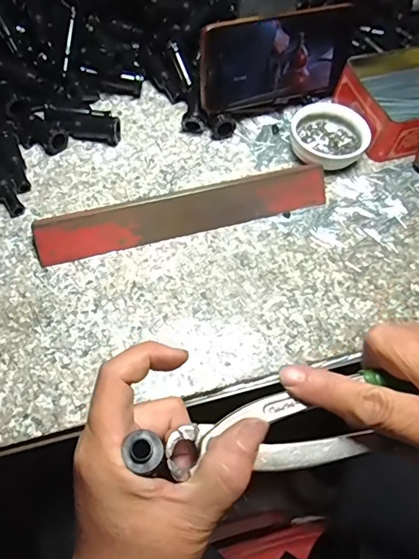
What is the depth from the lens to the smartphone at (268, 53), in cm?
45.5
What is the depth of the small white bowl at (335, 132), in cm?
44.9
